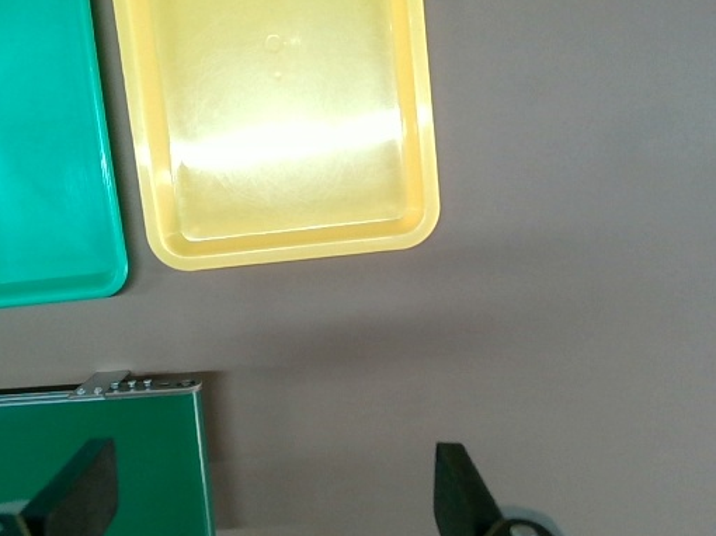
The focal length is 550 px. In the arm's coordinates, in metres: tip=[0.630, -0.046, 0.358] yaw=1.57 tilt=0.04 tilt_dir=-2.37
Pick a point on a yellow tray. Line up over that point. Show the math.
Yellow tray: at (274, 31)
Spot straight below the gripper: (311, 286)
Offset right in the picture ≈ -0.029 m
Offset up in the picture ≈ 0.235 m
Picture right, in the arm's axes = (cos(yaw), sin(yaw)) = (cos(1.57), sin(1.57)) = (0.001, 1.000)
Picture up, in the arm's axes = (-sin(yaw), cos(yaw)) = (-1.000, 0.001)
Move = offset right × picture right + offset up × picture up = -0.029 × (0.001, 1.000) + 0.235 × (-1.000, 0.001) = (-0.235, -0.029) m
New position = tip + move = (0.630, -0.046) + (-0.235, -0.029) = (0.395, -0.075) m
Length of the move = √((-0.235)² + (-0.029)²) = 0.237 m
Lined up already (within 0.02 m)? 0.237 ≥ 0.02, so no
